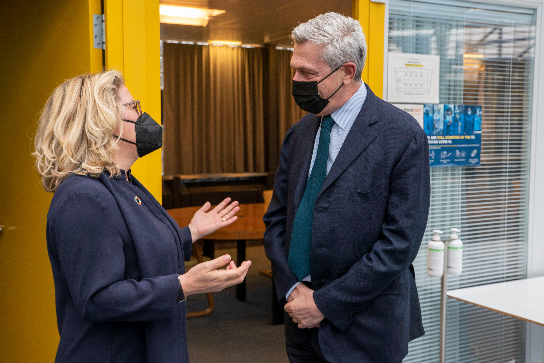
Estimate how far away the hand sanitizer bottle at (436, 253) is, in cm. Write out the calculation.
Endpoints: (437, 229), (434, 277)
Actual size ≈ 22.8 cm
Apparent size = √((437 - 434)² + (277 - 229)²) = 48 px
Focal length ≈ 460 px
Distance from the camera = focal length × actual size / apparent size = 460 × 22.8 / 48 = 218.5 cm
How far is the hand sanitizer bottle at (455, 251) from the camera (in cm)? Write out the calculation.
Endpoints: (455, 227), (454, 275)
Actual size ≈ 23.4 cm
Apparent size = √((455 - 454)² + (275 - 227)²) = 48 px
Distance from the camera = focal length × actual size / apparent size = 460 × 23.4 / 48 = 224.2 cm
